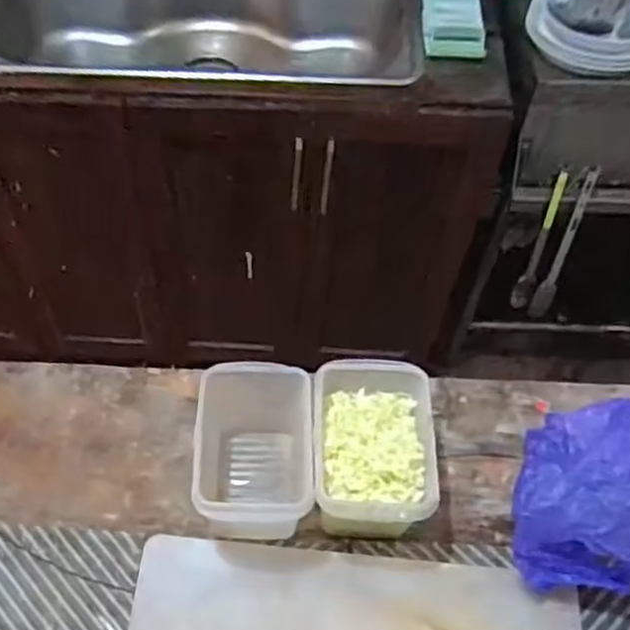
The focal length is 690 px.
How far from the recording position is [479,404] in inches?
29.81

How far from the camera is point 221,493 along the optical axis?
0.67 meters

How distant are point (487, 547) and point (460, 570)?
0.04m

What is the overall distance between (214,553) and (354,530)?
13.7cm

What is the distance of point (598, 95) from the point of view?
1328mm

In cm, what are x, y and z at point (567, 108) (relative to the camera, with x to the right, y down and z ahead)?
(42.1, -32.9, 133.7)

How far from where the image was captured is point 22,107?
1.42m

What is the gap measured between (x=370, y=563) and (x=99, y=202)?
1.19 m

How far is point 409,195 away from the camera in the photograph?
4.803 ft

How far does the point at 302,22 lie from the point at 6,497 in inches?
52.19

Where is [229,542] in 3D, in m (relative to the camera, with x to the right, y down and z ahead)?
(-0.082, 0.218, 0.620)

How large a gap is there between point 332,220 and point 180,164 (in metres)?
0.34

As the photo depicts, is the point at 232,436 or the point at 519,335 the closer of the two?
the point at 232,436

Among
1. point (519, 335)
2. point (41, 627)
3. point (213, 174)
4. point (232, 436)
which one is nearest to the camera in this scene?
point (41, 627)

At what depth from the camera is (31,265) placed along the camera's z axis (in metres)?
1.64

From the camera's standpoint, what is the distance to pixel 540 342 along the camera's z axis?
6.414 ft

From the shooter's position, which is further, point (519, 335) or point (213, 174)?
point (519, 335)

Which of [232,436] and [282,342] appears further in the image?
[282,342]

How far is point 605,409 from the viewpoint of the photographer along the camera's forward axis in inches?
25.21

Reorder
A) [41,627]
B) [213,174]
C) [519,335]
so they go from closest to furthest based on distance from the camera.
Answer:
[41,627] < [213,174] < [519,335]

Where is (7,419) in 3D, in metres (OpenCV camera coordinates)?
(-0.334, 0.114, 0.704)

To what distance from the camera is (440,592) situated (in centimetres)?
60.1

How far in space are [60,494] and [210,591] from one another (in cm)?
19.7
